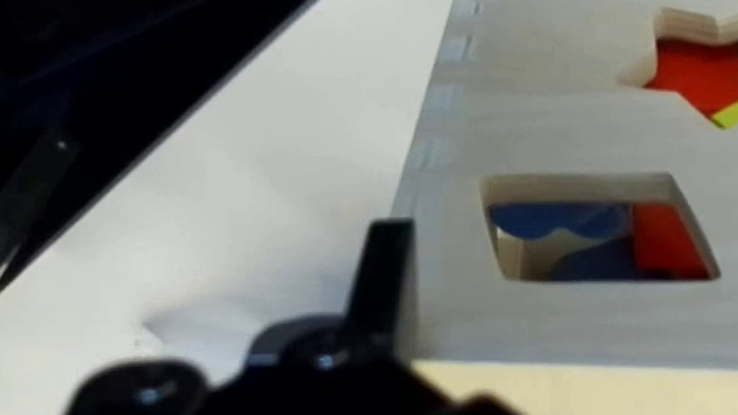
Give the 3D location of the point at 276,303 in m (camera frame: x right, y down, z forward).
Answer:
(-0.035, 0.037, 0.399)

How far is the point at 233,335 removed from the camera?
420 mm

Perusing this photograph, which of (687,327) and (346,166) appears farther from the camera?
(346,166)

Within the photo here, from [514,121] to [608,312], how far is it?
58mm

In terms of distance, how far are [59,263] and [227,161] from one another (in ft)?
0.342

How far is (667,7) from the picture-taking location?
23.1 cm

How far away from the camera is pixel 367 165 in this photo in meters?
0.330

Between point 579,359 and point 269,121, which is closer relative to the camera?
point 579,359

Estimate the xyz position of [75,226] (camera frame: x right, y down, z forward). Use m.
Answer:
(-0.109, 0.007, 0.389)

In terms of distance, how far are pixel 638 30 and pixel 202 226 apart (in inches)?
7.78

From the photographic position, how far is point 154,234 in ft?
1.256

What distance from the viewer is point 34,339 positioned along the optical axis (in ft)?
1.494

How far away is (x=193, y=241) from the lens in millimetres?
381

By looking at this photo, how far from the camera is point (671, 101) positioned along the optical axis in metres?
0.204

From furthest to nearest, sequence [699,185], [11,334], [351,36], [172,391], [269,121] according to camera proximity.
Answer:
[11,334] → [269,121] → [351,36] → [699,185] → [172,391]

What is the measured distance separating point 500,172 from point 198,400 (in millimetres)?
100

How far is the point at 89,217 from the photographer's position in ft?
1.257

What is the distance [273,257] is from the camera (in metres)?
0.378

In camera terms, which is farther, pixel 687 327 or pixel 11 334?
pixel 11 334

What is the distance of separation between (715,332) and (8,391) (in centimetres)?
41.0

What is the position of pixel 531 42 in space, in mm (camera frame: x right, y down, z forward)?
(39, -40, 231)

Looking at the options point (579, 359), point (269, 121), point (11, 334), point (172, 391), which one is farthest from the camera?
point (11, 334)
